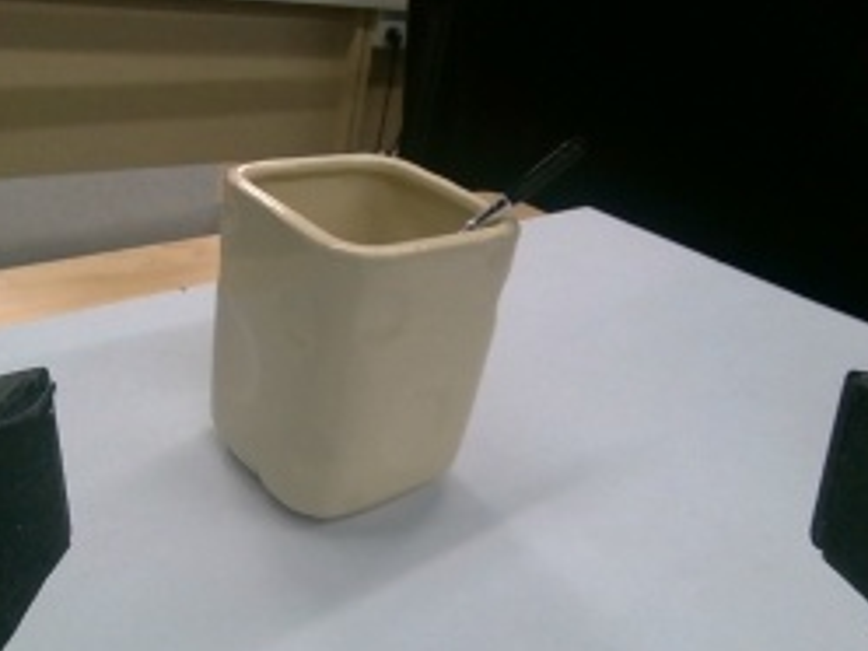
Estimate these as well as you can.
What's the minimum gripper opening that fits around the cup?
Answer: 97 millimetres.
What's the end-to-end length of the cup?
Answer: 137 millimetres.
Find the distance between the cup and the camera.
Answer: 225 millimetres.
